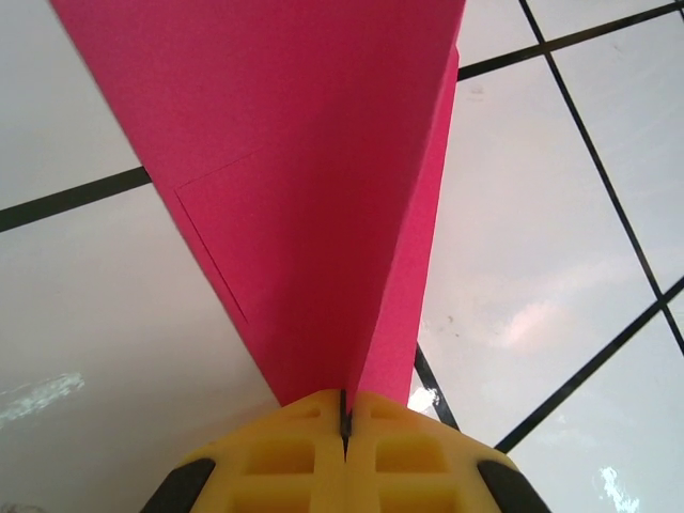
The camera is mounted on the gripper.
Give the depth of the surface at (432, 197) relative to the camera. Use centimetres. Roughly 11.8 centimetres.
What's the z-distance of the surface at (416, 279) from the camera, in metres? Maybe 0.112 metres.
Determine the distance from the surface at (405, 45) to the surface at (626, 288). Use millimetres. My estimate is 110 millimetres.
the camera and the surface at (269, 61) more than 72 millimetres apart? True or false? true
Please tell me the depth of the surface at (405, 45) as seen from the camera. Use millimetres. Its depth is about 122 millimetres.
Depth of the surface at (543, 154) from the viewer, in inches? Maybe 5.5 inches.
